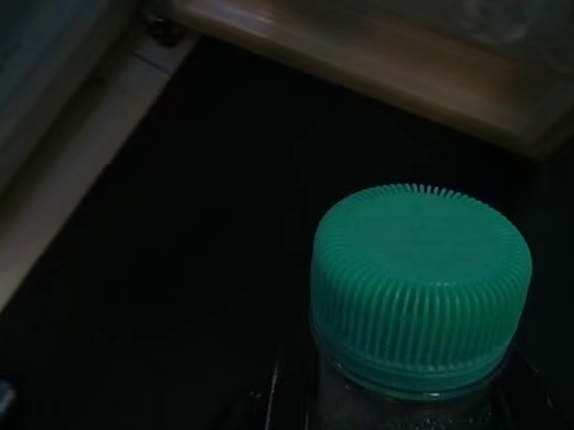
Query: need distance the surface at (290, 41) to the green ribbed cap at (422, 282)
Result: 67.1 centimeters
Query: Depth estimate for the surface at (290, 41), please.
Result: 70.0 centimeters
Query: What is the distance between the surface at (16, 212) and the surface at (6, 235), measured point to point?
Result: 3.0 centimeters
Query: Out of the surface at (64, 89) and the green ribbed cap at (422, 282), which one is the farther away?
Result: the surface at (64, 89)
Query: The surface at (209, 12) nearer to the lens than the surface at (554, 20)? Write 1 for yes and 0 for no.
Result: 0
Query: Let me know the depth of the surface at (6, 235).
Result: 72.5 centimeters
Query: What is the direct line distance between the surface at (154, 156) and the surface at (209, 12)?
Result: 19.2 centimeters
